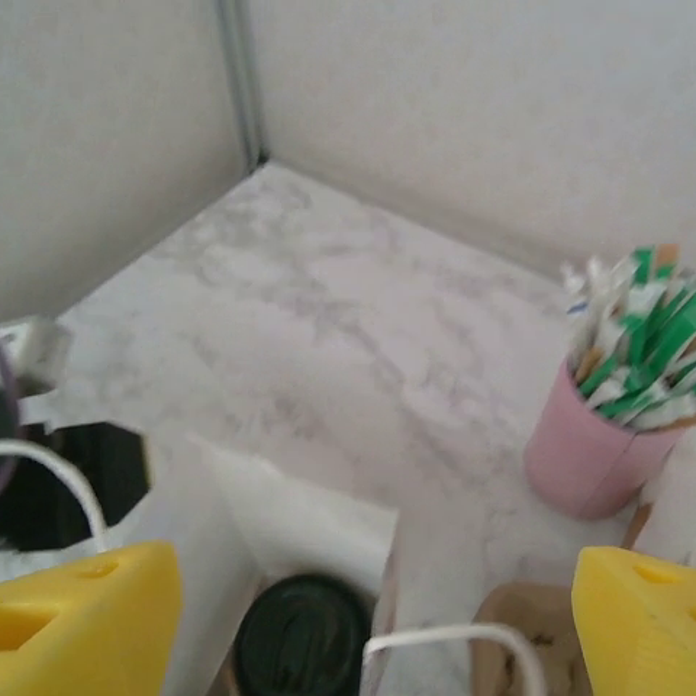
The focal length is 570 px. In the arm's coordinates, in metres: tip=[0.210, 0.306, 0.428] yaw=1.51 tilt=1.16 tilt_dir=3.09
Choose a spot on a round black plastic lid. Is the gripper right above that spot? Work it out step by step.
Round black plastic lid: pixel (305, 631)
Going straight down, the gripper lands: below the image
Offset right in the image ≈ -0.045 m
Offset up in the image ≈ 0.059 m
Image right, in the arm's axes = (cos(yaw), sin(yaw)) = (cos(1.51), sin(1.51)) = (0.061, 0.998)
Image up, in the arm's axes = (-sin(yaw), cos(yaw)) = (-0.998, 0.061)
Move = offset right × image right + offset up × image up = -0.045 × (0.061, 0.998) + 0.059 × (-0.998, 0.061) = (-0.062, -0.041) m
New position = tip + move = (0.210, 0.306) + (-0.062, -0.041) = (0.148, 0.265) m
Length of the move = √((-0.062)² + (-0.041)²) = 0.074 m
Lined up (within 0.02 m)? 0.074 ≥ 0.02, so no
